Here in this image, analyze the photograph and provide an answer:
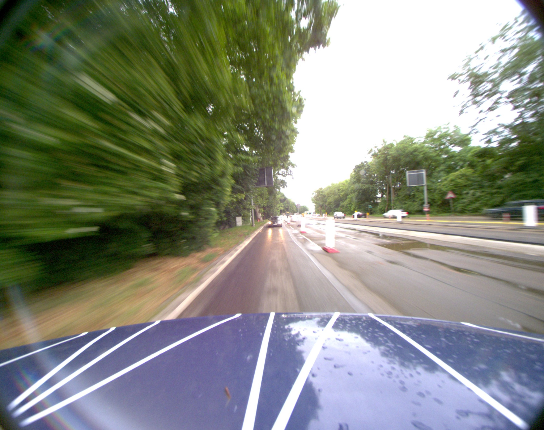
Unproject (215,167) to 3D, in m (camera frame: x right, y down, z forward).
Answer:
(-1.67, -1.43, 5.54)

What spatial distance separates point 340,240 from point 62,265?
36.3 ft

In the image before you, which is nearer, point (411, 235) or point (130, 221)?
point (130, 221)

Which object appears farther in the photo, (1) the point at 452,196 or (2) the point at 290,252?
(1) the point at 452,196

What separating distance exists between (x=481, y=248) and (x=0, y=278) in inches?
505

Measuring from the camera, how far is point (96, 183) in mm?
2853

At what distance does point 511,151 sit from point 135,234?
3328 centimetres

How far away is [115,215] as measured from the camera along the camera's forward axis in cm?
295

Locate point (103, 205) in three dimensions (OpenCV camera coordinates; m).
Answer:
(-2.54, -0.18, 2.86)

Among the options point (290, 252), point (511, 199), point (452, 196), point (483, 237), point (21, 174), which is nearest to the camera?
point (21, 174)

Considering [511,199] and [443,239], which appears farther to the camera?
[511,199]

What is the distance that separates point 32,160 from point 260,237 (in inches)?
486

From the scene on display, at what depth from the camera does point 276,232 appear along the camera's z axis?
18566mm

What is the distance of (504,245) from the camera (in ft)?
25.3

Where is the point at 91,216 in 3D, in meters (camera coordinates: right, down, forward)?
(-2.61, -0.01, 2.75)

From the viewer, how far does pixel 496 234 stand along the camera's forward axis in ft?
32.2

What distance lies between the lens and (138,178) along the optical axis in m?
3.20

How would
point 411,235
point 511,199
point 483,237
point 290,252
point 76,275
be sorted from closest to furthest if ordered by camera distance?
point 76,275 < point 290,252 < point 483,237 < point 411,235 < point 511,199

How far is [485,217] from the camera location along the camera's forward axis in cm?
2145

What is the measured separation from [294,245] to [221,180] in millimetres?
5211

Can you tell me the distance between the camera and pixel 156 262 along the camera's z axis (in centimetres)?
675

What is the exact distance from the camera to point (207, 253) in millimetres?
7831

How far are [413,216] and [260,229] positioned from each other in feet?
90.9
